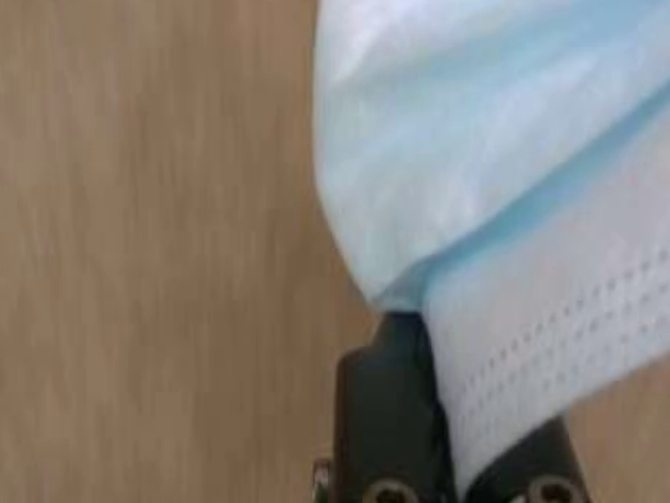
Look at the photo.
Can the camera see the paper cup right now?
no
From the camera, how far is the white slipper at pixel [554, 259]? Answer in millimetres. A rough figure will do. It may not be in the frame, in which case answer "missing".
missing
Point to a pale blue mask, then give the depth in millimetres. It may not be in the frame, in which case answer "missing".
[652, 89], 104 mm
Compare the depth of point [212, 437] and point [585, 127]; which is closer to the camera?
point [585, 127]
